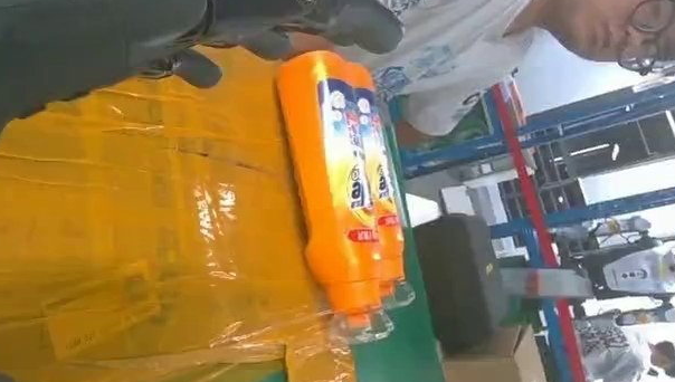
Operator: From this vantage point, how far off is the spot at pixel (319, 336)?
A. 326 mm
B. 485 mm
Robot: B.
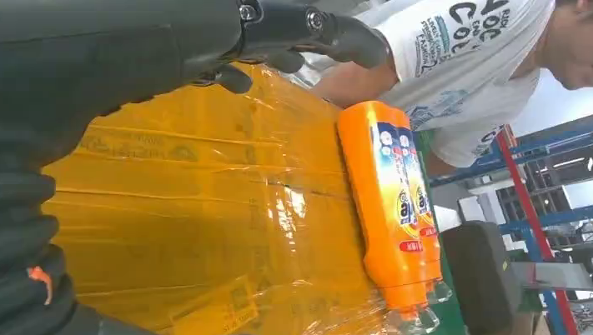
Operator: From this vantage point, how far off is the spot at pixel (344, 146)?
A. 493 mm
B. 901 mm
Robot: A.
